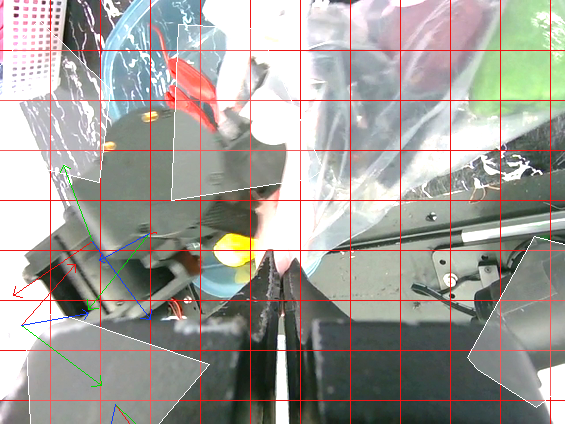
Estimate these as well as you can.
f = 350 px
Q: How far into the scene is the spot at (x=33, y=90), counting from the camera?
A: 59.4 centimeters
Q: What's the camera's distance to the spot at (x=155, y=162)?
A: 14.4 centimeters
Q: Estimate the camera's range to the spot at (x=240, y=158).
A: 20.9 centimeters
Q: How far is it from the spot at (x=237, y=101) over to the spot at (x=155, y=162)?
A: 8.5 centimeters
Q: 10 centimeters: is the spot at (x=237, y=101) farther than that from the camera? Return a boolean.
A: true
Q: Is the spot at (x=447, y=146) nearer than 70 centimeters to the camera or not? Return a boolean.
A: true
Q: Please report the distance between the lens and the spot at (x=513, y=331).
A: 22.3 centimeters
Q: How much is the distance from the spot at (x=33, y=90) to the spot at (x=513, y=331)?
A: 75.4 centimeters
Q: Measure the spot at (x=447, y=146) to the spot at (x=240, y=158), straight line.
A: 20.5 centimeters
